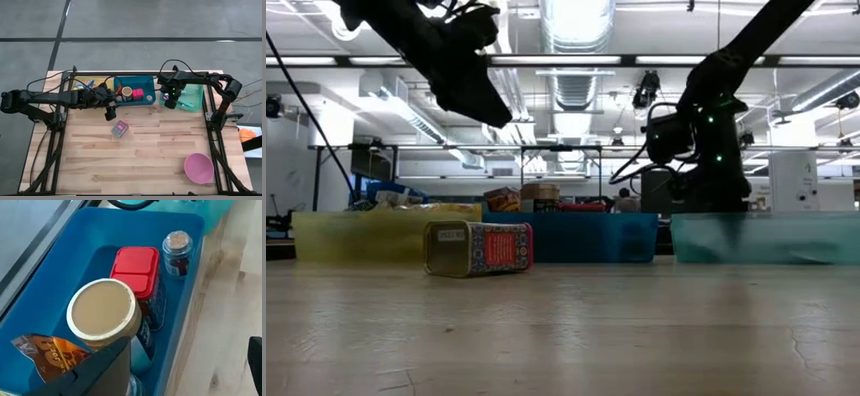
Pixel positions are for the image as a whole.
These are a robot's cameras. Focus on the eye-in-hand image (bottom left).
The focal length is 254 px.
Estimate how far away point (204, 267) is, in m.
0.357
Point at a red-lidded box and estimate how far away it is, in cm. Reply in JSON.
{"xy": [134, 269], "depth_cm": 26.2}
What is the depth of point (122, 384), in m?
0.091
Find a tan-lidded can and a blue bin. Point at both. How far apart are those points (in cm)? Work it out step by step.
Tan-lidded can: pixel (101, 308), depth ≈ 21.3 cm
Blue bin: pixel (63, 277), depth ≈ 34.8 cm
Offset in the image plane ≈ 9.6 cm
Depth offset = 34.8 − 21.3 = 13.5 cm
Total distance = √(offset in the image plane² + depth offset²) = √(9.6² + 13.5²) = 16.6 cm
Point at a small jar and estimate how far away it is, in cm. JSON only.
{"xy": [177, 244], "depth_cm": 30.5}
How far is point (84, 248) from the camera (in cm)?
38.1
